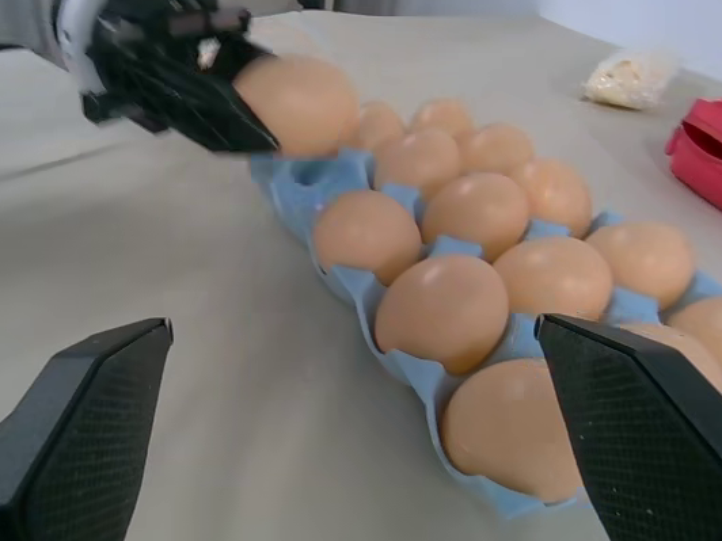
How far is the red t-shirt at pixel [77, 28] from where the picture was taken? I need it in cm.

I don't see a red t-shirt.

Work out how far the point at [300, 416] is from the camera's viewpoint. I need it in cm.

Roughly 19.5 centimetres from the viewpoint.

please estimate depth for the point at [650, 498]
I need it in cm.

That's 7.0 centimetres.

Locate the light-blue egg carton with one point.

[395, 369]

